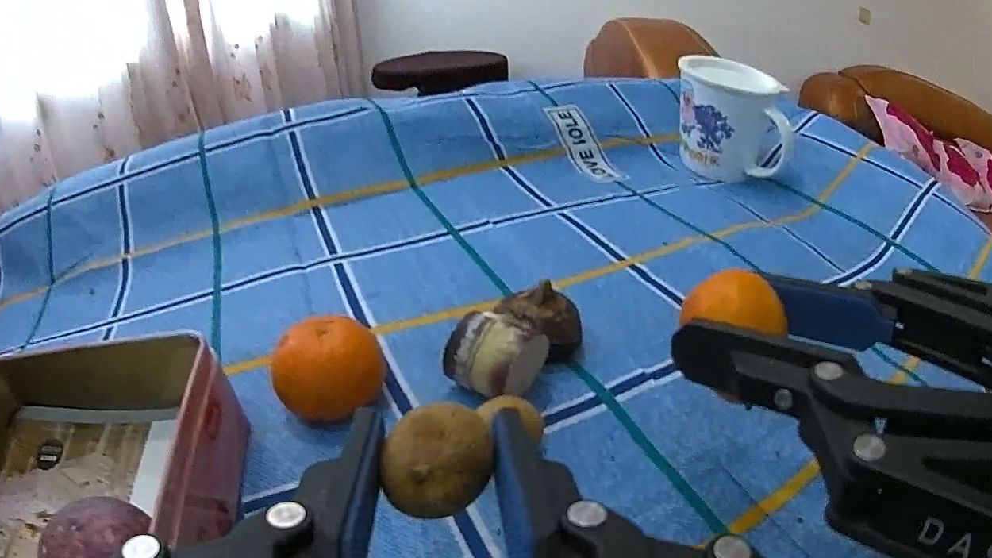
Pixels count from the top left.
For the small orange fruit at (329, 361), the width is 0.047 meters.
In this image, the depth of the mug is roughly 0.329 meters.
The camera sees the brown fruit at (440, 454) at a depth of 0.102 meters.
